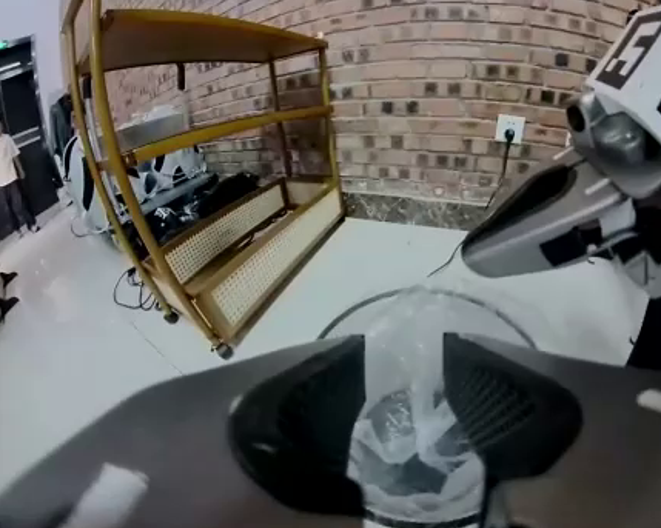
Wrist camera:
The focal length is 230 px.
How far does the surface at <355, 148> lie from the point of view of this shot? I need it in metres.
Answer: 0.806 metres, roughly.
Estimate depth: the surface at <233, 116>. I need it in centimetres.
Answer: Around 99.1 centimetres.
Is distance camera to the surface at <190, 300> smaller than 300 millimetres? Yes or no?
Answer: No.
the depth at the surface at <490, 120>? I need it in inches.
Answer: Depth: 20.2 inches.
